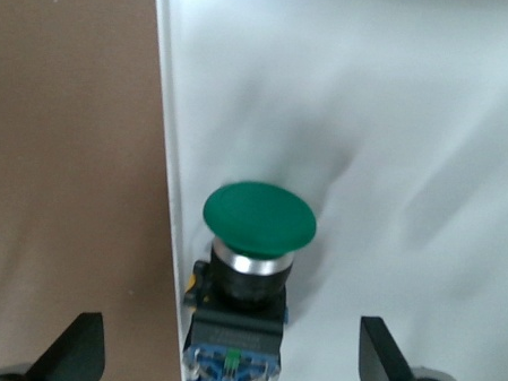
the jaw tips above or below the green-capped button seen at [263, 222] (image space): below
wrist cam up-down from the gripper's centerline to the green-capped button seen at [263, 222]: up 1.3 inches
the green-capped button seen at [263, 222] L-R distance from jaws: right 0.4 inches
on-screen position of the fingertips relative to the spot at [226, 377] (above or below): above
